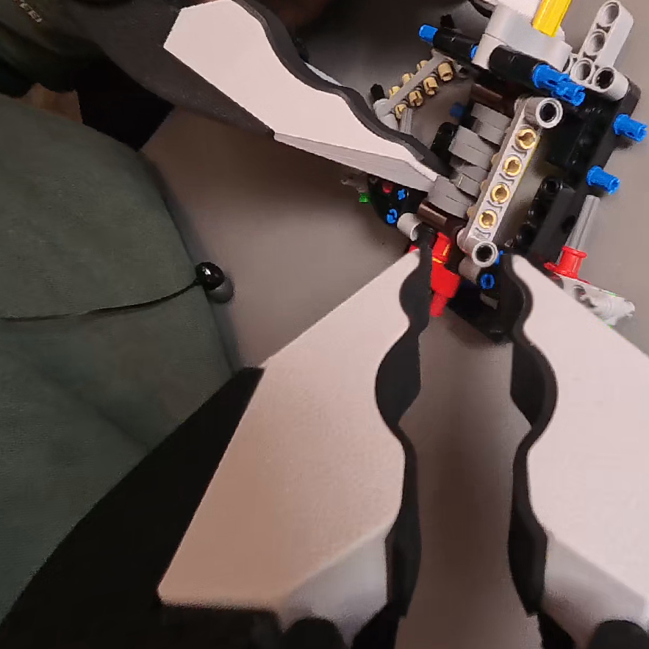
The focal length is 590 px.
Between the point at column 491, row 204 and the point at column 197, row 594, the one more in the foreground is the point at column 197, row 594.
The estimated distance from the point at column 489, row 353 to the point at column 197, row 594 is fifteen centimetres.
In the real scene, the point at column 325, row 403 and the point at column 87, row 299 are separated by twenty-four centimetres, point to point.
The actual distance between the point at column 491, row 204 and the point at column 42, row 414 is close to twenty-one centimetres.
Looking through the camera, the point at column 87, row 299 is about thirty-one centimetres away.
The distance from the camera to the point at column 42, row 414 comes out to twenty-eight centimetres.
